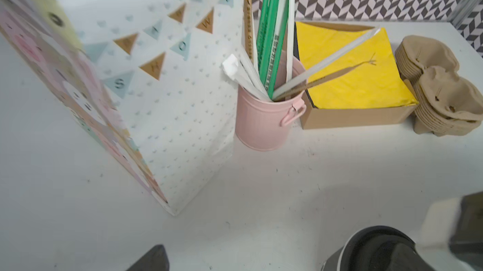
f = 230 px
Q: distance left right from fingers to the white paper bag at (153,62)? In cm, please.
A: Left: 6.9 centimeters
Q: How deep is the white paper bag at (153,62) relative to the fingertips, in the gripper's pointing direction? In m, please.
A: Roughly 0.074 meters
